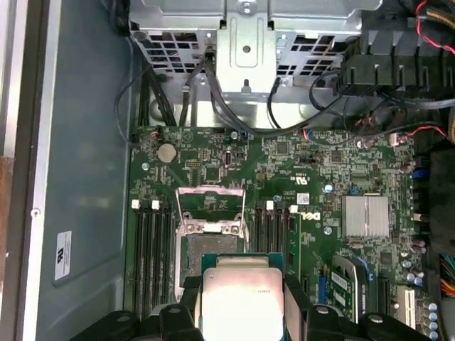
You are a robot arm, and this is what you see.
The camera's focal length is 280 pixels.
Query: the finned heat sink how wide
Result: 1.8 in
Query: Find the distance between the cpu cover and the camera.
Result: 11.7 in
Query: Determine whether the chip or the finned heat sink is closer to the camera.
Result: The chip
Query: For this image, determine the depth of the metal drive cage.
Result: 8.9 in
